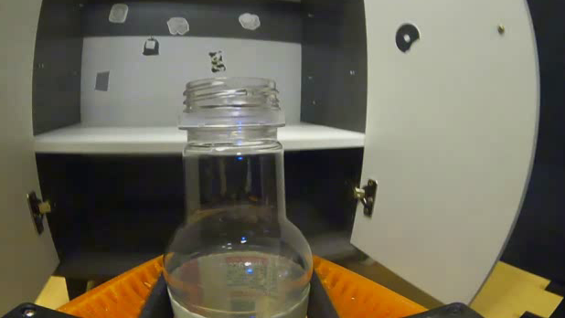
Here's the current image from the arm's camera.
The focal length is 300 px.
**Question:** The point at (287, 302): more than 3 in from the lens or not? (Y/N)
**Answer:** Y

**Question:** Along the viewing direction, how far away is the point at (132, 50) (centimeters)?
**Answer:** approximately 49.1 cm

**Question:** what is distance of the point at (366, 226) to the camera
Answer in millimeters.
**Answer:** approximately 415 mm

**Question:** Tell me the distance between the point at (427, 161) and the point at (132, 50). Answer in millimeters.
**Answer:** approximately 559 mm

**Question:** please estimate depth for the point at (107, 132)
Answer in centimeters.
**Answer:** approximately 37.9 cm

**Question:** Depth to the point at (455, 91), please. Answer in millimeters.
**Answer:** approximately 262 mm

